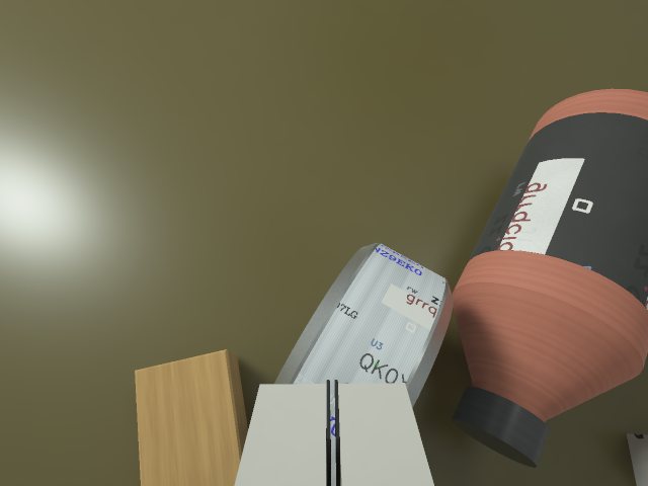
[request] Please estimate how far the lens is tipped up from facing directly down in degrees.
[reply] Roughly 23 degrees.
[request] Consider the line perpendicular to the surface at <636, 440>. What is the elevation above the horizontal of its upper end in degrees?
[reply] Roughly 0 degrees.
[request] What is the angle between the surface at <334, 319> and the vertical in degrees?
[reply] Roughly 88 degrees.
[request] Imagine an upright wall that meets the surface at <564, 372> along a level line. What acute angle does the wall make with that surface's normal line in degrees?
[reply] Roughly 38 degrees.
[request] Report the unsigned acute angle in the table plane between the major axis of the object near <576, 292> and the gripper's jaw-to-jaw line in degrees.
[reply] Roughly 58 degrees.
